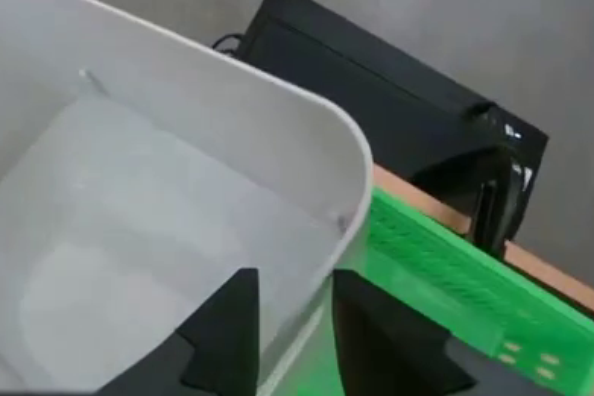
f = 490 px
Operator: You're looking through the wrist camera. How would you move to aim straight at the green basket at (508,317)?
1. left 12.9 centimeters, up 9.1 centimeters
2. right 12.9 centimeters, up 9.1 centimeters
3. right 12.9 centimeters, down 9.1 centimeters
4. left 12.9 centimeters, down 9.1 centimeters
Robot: 3
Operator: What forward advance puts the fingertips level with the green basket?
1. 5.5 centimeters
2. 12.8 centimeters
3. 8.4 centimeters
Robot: 2
